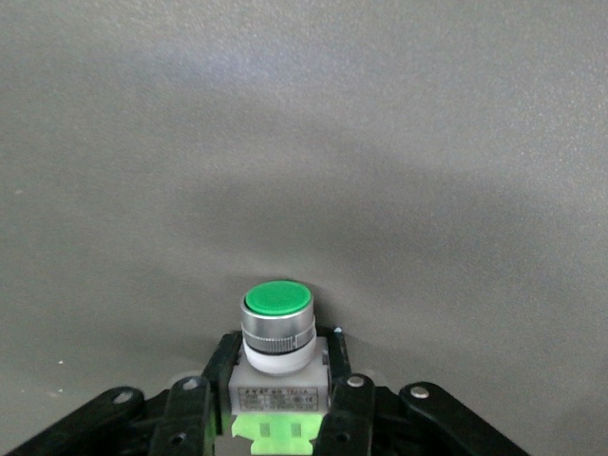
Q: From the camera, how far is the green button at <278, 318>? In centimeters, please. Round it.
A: 13 centimeters
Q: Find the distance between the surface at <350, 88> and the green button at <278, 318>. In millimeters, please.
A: 82 millimeters
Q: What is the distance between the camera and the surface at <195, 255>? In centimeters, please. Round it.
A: 15 centimeters
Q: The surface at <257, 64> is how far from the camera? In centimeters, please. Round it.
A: 12 centimeters
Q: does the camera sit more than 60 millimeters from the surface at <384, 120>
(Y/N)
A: Y
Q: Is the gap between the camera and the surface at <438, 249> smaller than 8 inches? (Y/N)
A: Y
